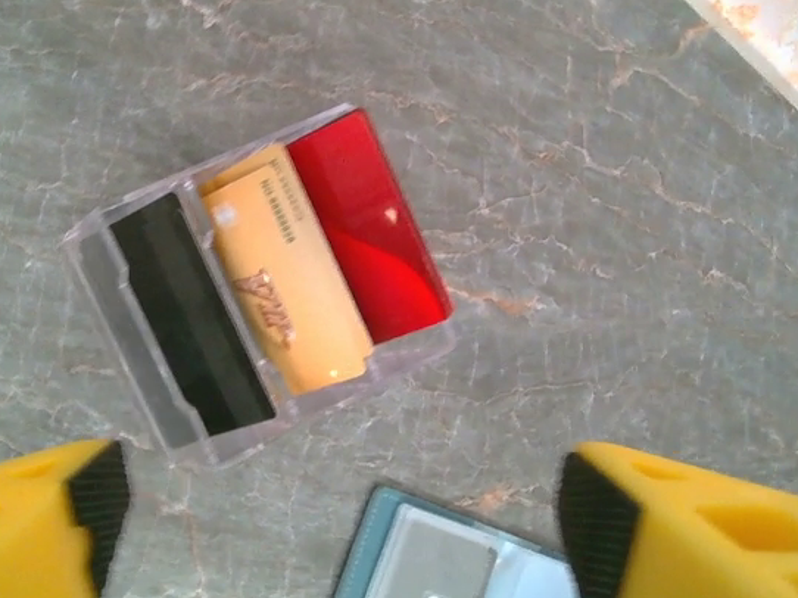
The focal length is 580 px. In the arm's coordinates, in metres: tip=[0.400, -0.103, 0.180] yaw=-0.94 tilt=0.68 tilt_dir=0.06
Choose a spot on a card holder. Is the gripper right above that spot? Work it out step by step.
Card holder: at (214, 399)
Spot straight below the gripper: (206, 383)
Offset right in the image: about 0.004 m
Offset up in the image: about -0.007 m
Image right, in the arm's axes = (cos(yaw), sin(yaw)) = (cos(-0.94), sin(-0.94)) = (0.590, -0.808)
Image up, in the arm's axes = (-sin(yaw), cos(yaw)) = (0.808, 0.590)
Move = offset right * image right + offset up * image up = 0.004 * (0.590, -0.808) + (-0.007) * (0.808, 0.590) = (-0.003, -0.007) m
New position = tip + move = (0.400, -0.103) + (-0.003, -0.007) = (0.397, -0.110) m
Length of the move = sqrt((-0.003)^2 + (-0.007)^2) = 0.008 m
Lined up (within 0.02 m)? 0.008 < 0.02, so yes
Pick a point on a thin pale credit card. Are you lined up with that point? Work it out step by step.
Thin pale credit card: at (273, 249)
Spot straight below the gripper: (206, 383)
Offset right in the image: about 0.023 m
Offset up in the image: about 0.049 m
Image right, in the arm's axes = (cos(yaw), sin(yaw)) = (cos(-0.94), sin(-0.94)) = (0.590, -0.808)
Image up, in the arm's axes = (-sin(yaw), cos(yaw)) = (0.808, 0.590)
Move = offset right * image right + offset up * image up = 0.023 * (0.590, -0.808) + 0.049 * (0.808, 0.590) = (0.053, 0.010) m
New position = tip + move = (0.400, -0.103) + (0.053, 0.010) = (0.453, -0.093) m
Length of the move = sqrt(0.053^2 + 0.010^2) = 0.054 m
Lined up (within 0.02 m)? 0.054 >= 0.02, so no
